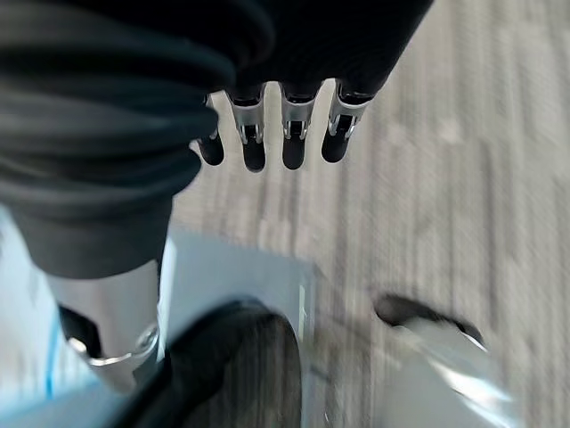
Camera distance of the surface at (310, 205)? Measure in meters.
approx. 0.708 m
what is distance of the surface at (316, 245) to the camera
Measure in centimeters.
approx. 68.7 cm
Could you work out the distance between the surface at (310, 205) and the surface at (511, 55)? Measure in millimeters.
approx. 584 mm
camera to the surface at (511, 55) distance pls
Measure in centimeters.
approx. 65.4 cm
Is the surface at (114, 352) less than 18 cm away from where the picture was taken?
yes
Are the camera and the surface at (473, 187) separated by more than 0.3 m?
yes
